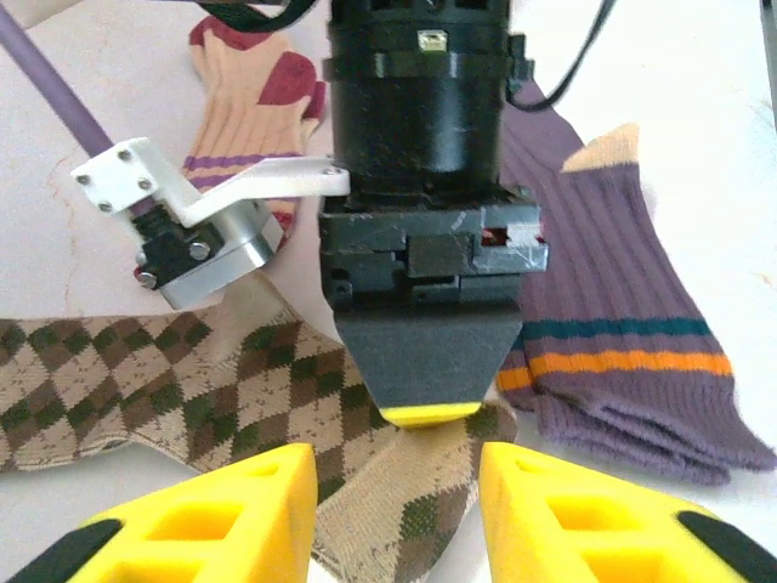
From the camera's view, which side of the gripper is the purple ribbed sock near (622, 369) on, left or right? right
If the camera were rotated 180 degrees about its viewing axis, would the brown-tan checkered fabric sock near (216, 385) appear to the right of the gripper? yes
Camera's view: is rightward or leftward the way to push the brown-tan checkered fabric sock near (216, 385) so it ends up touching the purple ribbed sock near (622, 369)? rightward
